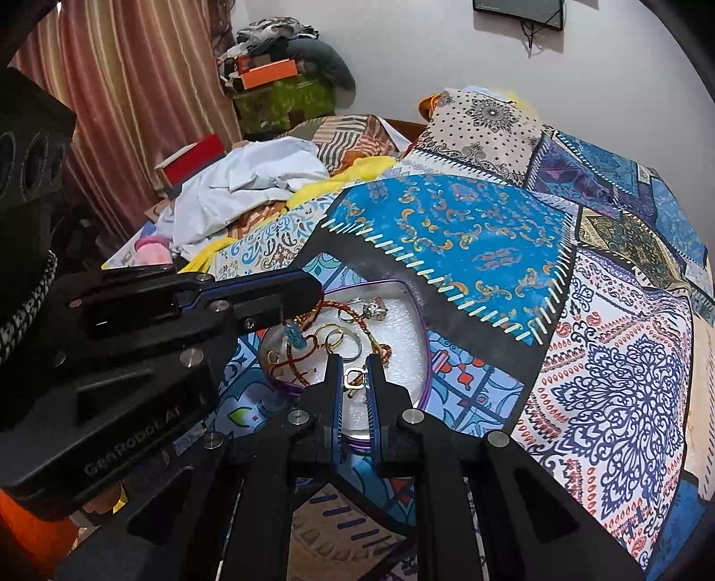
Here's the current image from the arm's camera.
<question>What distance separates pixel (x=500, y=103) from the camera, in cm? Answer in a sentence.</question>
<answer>Pixel (x=500, y=103) has a depth from the camera of 40.3 cm.</answer>
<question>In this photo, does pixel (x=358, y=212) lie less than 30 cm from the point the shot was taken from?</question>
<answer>yes</answer>
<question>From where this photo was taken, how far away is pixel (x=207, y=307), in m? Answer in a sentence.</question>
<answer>From the lens, pixel (x=207, y=307) is about 0.090 m away.</answer>
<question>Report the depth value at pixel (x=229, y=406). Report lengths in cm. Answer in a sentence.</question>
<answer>Pixel (x=229, y=406) appears at a camera distance of 16.6 cm.</answer>
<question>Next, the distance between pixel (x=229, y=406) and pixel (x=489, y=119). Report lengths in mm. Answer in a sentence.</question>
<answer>The Euclidean distance from pixel (x=229, y=406) to pixel (x=489, y=119) measures 589 mm.</answer>
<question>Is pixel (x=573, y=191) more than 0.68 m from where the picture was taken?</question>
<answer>no</answer>
